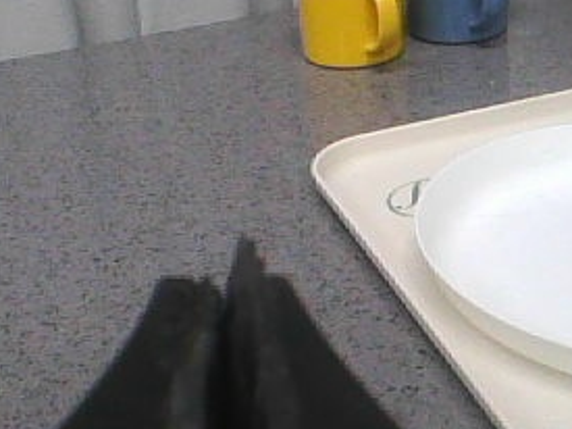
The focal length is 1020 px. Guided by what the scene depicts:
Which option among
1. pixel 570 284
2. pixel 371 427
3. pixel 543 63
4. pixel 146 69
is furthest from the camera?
pixel 146 69

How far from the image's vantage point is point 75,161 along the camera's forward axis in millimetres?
572

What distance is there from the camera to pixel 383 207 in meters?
0.497

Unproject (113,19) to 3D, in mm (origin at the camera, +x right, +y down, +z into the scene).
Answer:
(-129, -145, 750)

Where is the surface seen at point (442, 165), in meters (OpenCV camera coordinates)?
(0.080, -0.025, 0.531)

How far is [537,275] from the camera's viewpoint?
0.435m

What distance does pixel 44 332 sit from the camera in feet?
1.403

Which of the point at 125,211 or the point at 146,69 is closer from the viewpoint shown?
the point at 125,211

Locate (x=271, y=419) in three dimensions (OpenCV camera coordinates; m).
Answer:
(-0.001, 0.016, 0.082)

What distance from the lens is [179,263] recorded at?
469mm

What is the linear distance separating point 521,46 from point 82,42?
31.5 cm

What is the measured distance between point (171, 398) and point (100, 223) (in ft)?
1.410

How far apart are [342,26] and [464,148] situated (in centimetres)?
14.5

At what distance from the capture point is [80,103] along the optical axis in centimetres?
65.1

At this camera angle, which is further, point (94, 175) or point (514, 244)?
point (94, 175)

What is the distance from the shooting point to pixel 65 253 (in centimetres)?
48.5

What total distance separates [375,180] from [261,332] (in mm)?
427

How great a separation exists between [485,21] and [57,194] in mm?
311

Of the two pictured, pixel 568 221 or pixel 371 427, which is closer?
pixel 371 427

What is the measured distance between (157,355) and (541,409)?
29.3 cm

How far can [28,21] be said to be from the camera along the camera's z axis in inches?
28.26

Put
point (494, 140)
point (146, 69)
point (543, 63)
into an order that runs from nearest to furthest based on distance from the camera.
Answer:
point (494, 140) < point (543, 63) < point (146, 69)

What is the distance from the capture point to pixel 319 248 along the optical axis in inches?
18.53
